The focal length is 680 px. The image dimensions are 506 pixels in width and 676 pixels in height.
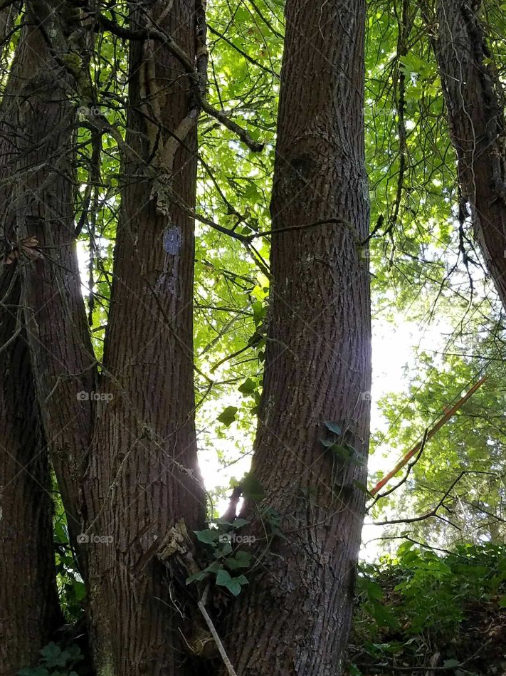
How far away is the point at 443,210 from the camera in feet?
15.6

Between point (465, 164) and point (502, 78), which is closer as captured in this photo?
point (465, 164)

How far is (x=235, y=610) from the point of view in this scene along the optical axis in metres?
2.07

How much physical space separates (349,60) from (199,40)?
0.69 metres

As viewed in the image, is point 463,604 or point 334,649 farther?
point 463,604

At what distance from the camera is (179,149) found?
9.32ft

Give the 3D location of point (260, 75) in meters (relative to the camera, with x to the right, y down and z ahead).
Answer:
(0.04, -1.57, 4.14)

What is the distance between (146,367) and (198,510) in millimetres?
534

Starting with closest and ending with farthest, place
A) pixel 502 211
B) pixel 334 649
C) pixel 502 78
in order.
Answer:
1. pixel 334 649
2. pixel 502 211
3. pixel 502 78

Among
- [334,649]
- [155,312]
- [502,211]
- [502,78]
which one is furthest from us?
[502,78]

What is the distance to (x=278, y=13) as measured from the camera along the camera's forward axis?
13.7ft

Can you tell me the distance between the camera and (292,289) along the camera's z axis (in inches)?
101

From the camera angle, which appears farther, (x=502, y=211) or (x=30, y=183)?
(x=502, y=211)

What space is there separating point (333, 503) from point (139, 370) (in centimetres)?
81

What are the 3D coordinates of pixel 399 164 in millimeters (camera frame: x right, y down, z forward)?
(913, -1083, 4345)

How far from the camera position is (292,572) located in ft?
6.80

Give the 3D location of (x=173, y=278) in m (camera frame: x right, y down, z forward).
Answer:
(-0.30, -0.22, 2.60)

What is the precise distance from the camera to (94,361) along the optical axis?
251cm

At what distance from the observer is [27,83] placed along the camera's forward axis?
2.52 m

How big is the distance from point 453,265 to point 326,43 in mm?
1368

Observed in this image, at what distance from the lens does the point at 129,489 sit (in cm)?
223

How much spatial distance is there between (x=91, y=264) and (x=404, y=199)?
2519 mm

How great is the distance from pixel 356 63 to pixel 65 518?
2320 millimetres
